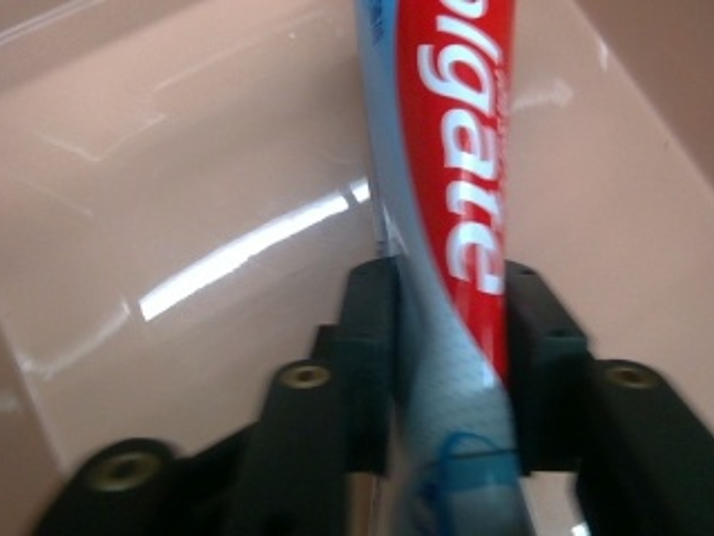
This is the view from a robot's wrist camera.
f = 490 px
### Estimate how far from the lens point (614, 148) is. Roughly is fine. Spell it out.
seventeen centimetres

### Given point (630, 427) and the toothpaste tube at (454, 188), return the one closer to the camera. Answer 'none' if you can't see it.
point (630, 427)

